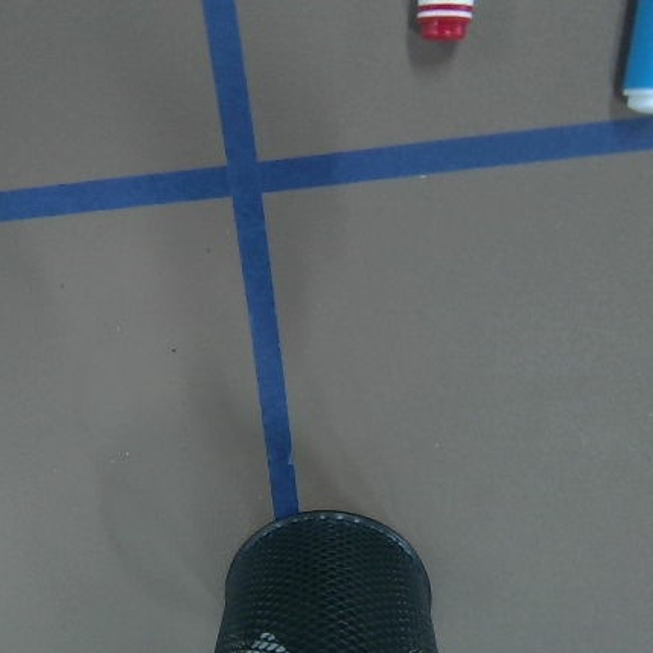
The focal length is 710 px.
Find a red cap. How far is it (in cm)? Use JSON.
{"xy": [434, 29], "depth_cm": 20.4}
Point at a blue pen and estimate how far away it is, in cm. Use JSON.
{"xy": [641, 87], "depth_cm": 20.4}
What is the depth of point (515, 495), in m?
0.265
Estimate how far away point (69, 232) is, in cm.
24.2
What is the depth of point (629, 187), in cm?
22.4
